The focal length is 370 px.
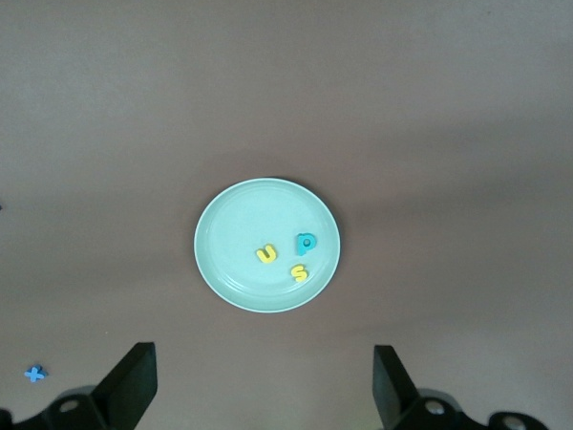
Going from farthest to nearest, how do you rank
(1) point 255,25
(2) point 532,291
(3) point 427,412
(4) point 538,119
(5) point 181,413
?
1. (5) point 181,413
2. (2) point 532,291
3. (4) point 538,119
4. (1) point 255,25
5. (3) point 427,412

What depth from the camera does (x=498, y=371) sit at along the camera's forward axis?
600 mm

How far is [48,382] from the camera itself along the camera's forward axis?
1.980ft

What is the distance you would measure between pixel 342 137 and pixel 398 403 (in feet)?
1.314

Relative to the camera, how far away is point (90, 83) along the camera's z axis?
1.503ft

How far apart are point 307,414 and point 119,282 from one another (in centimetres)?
38.1

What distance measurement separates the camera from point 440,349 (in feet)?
1.919

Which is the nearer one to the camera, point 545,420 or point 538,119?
point 538,119

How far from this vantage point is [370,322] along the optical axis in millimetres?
568

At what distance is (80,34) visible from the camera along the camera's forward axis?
0.441 m

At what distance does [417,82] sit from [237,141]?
0.784ft

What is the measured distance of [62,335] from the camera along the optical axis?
57.5 cm

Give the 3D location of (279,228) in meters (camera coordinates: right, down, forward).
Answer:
(-0.010, 0.019, 0.515)

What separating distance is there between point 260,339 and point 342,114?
1.179ft

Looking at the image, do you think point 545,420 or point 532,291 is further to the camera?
point 545,420

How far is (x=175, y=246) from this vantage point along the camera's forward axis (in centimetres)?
52.7

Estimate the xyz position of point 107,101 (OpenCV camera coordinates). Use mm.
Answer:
(-224, -142, 465)
